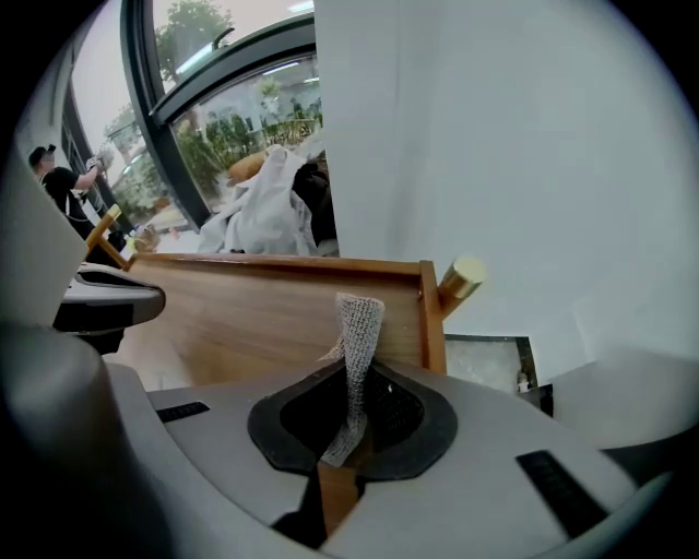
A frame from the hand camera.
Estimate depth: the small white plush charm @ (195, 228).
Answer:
I can't answer that: there isn't a small white plush charm in the photo.
is the spot at (299, 346) nearer to camera compared to the spot at (387, 378)
Answer:
no
Depth estimate for the spot at (392, 245), please.
Answer:
~33.0 cm
At which pixel can you see any cloth, and how far away, in cm?
Answer:
(359, 328), 9.0 cm
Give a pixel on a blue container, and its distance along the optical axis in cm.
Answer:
I can't find the blue container in this picture.
